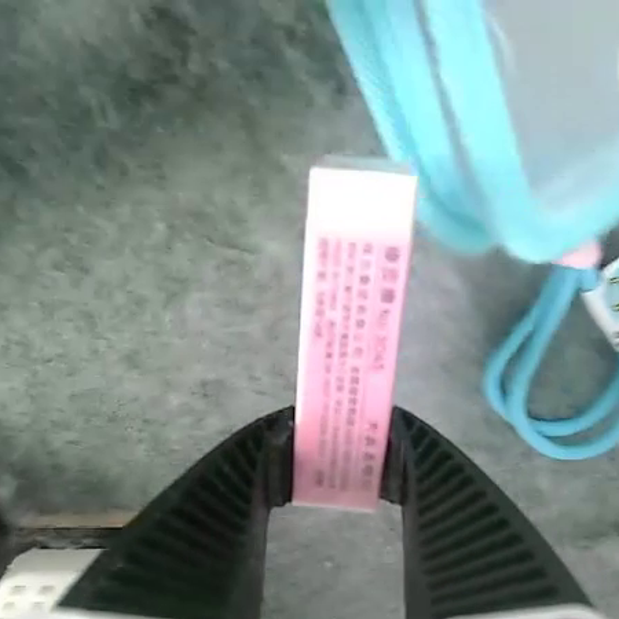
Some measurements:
Q1. Quick question, how long is the pink strip (cm)? Tell me briefly.
A1. It comes to about 6.9 centimetres.

Q2. How much is the width of the pink strip (cm)? Tell me briefly.
A2. 1.8 centimetres

Q3. Guess how far the pink strip is from the lens. Report lengths in cm. Tell me briefly.
A3. Roughly 11.0 centimetres from the viewpoint.

